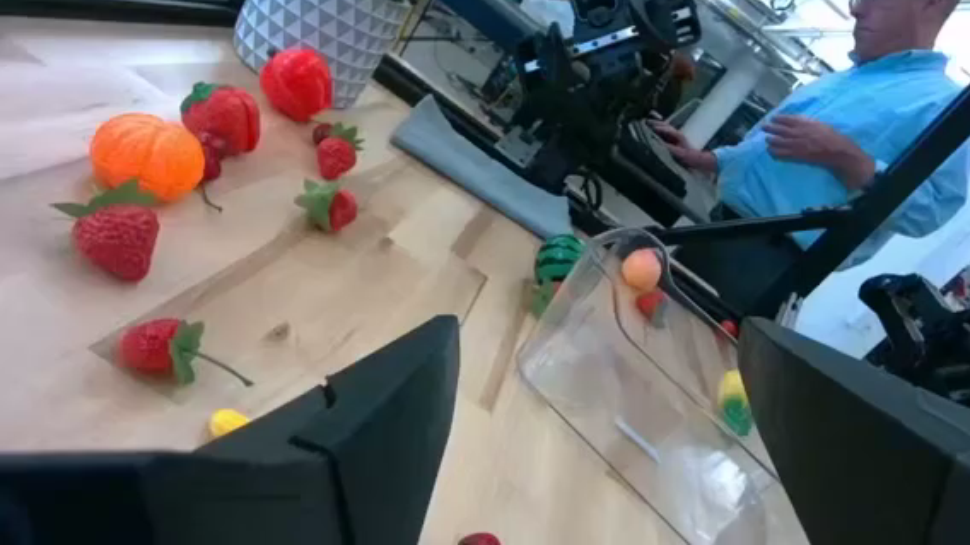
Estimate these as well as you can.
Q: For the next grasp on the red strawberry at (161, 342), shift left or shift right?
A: Left
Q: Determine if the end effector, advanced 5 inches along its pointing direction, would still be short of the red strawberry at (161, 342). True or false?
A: False
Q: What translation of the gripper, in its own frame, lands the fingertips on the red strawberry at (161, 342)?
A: Left: 6.2 inches / down: 2.0 inches / forward: 3.3 inches
